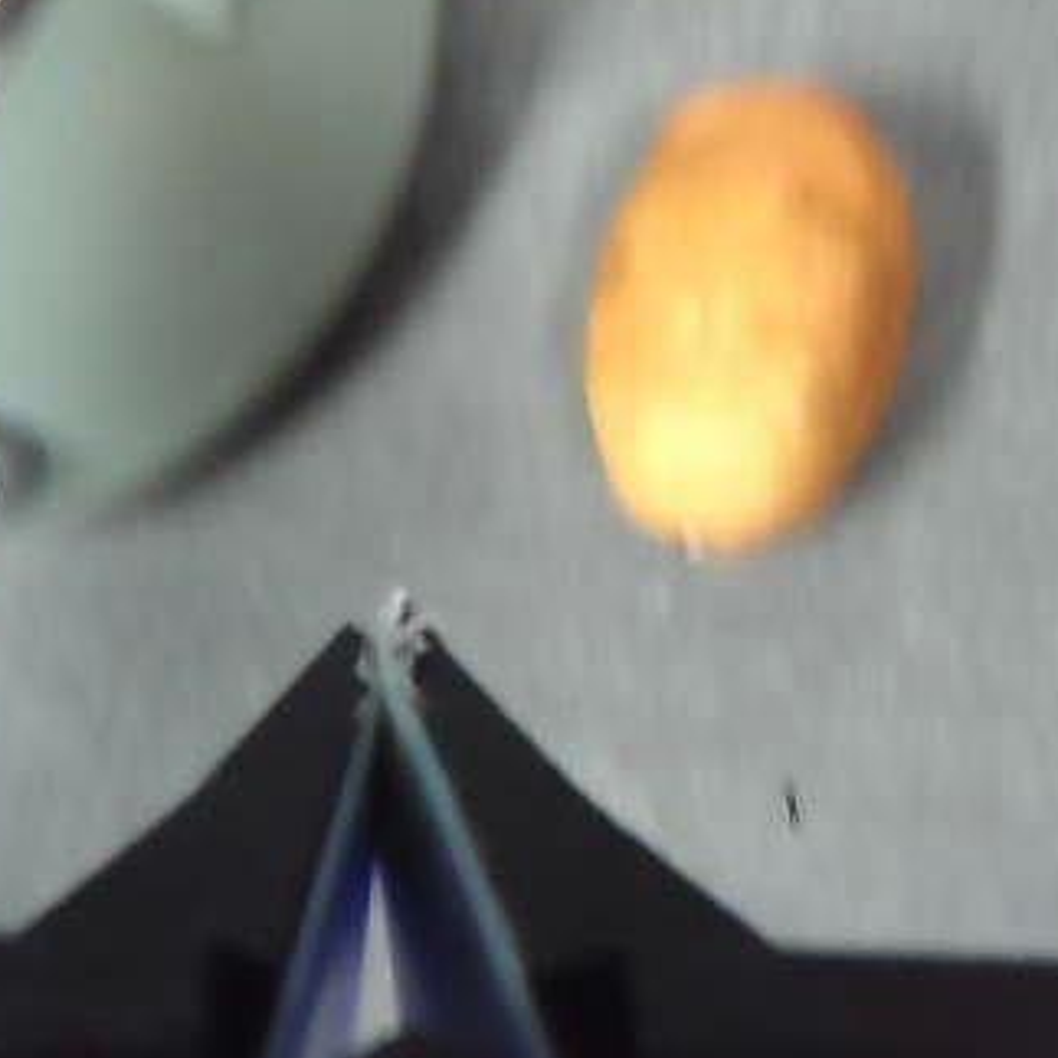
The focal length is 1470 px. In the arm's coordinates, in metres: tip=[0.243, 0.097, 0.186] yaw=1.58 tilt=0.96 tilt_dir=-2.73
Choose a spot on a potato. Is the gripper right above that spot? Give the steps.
Potato: pixel (748, 312)
Spot straight below the gripper: (860, 914)
Gap right in the picture ≈ 0.009 m (measured in the arm's xy plane; from this camera angle, the point appears left of the landing spot)
Gap up in the picture ≈ 0.092 m
Picture right, in the arm's axes = (cos(yaw), sin(yaw)) = (cos(1.58), sin(1.58)) = (-0.009, 1.000)
Picture up, in the arm's axes = (-sin(yaw), cos(yaw)) = (-1.000, -0.009)
Move = gap right × picture right + gap up × picture up = 0.009 × (-0.009, 1.000) + 0.092 × (-1.000, -0.009) = (-0.092, 0.008) m
New position = tip + move = (0.243, 0.097) + (-0.092, 0.008) = (0.151, 0.105) m
Distance to move = √((-0.092)² + 0.008²) = 0.092 m
Lined up (within 0.02 m)? 0.092 ≥ 0.02, so no
